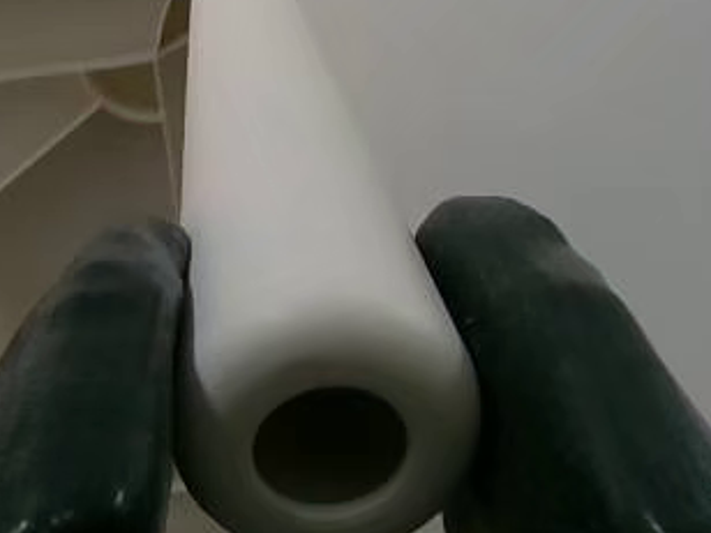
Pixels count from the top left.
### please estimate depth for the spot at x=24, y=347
about 2.8 inches

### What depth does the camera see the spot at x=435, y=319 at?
about 3.0 inches

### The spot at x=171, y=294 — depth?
about 3.2 inches

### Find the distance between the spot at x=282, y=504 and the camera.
about 3.1 inches

